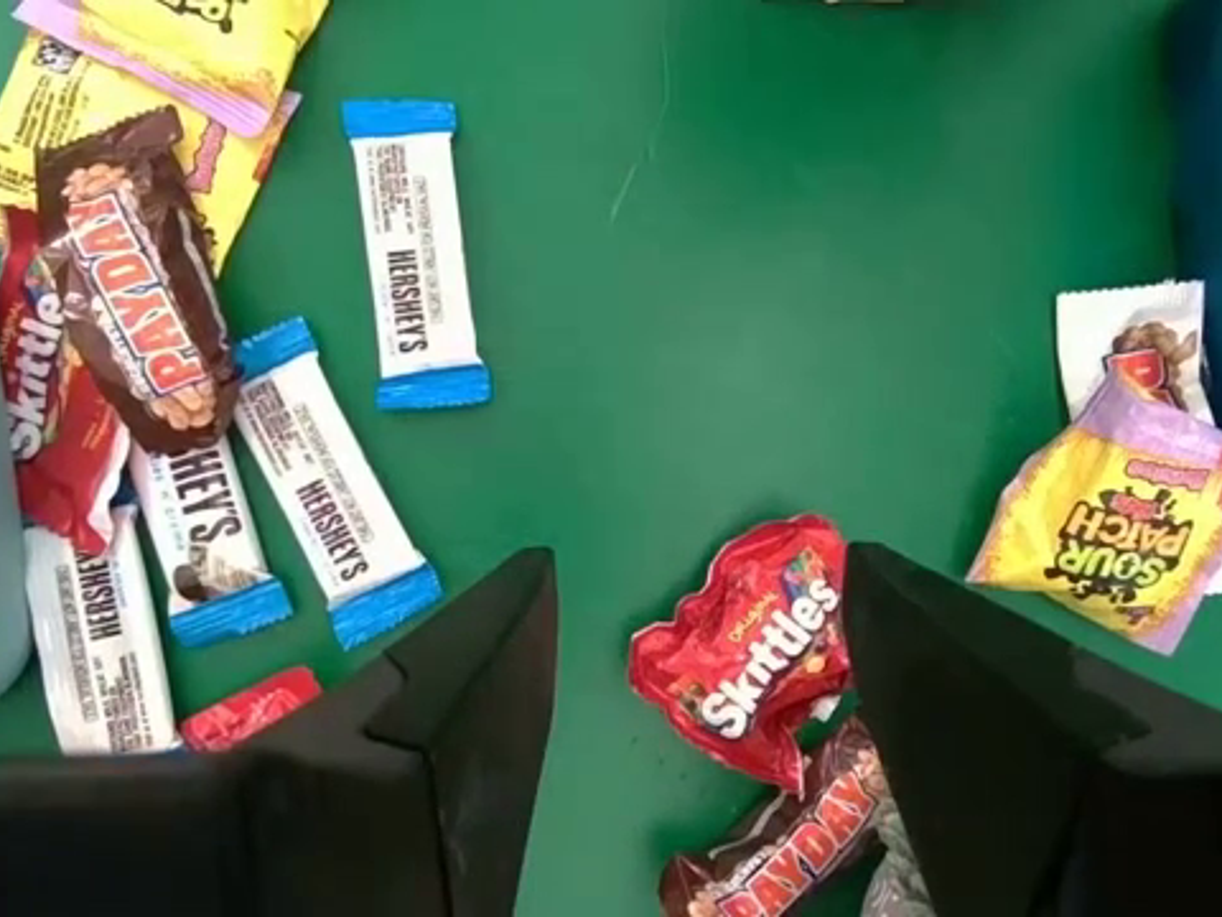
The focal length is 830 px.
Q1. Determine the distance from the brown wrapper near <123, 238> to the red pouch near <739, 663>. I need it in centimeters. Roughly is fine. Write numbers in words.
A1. Twenty-one centimetres.

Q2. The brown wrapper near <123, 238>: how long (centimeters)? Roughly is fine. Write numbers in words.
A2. Nine centimetres.

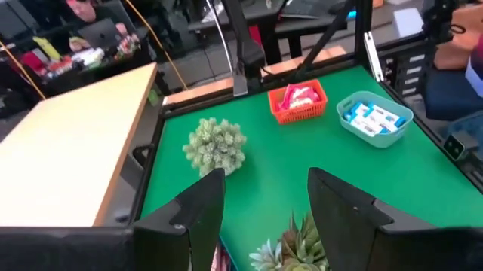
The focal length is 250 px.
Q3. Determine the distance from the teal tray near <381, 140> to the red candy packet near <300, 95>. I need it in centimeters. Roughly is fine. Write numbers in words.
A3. Twenty-five centimetres.

